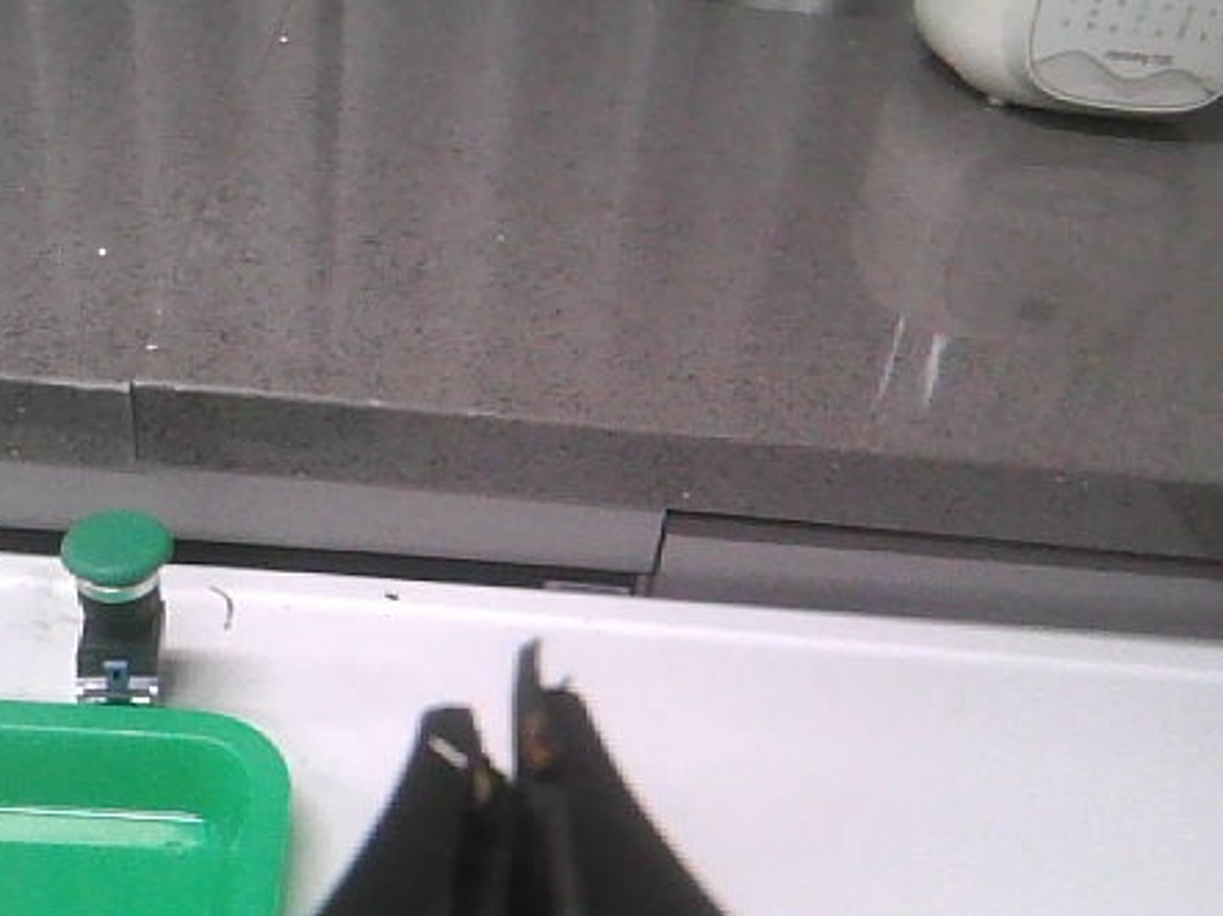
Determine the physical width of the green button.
Probably around 1.5 inches.

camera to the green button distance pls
Close to 19.2 inches.

